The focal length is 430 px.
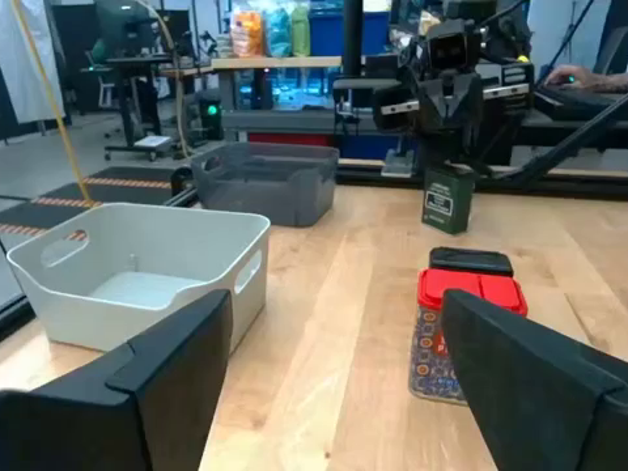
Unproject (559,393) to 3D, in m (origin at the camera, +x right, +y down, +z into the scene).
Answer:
(0.038, 0.025, 0.067)

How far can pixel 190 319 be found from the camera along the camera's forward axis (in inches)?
3.33

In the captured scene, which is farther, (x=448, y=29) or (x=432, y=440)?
(x=448, y=29)

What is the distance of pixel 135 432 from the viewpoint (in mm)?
56

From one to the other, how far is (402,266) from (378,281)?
4.5 cm

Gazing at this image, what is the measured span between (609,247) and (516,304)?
34.2 centimetres

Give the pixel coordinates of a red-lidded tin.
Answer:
(445, 284)

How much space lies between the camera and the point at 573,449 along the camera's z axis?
0.064m

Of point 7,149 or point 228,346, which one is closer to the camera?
point 228,346

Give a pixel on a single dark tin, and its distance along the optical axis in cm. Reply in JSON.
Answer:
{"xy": [446, 196], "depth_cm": 54.3}

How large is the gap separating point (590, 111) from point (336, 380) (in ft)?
2.923

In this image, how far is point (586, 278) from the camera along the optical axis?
45.1 cm

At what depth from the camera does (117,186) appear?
3675 millimetres

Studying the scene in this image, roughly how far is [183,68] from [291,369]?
4505 millimetres

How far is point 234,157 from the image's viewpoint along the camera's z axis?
66.7cm

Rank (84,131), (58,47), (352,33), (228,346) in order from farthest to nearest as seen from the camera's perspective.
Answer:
1. (84,131)
2. (58,47)
3. (352,33)
4. (228,346)

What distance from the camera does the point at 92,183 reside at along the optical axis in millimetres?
3722

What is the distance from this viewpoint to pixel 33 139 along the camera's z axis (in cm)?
544.4

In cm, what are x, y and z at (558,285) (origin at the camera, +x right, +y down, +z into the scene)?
(24.7, 5.1, 43.7)
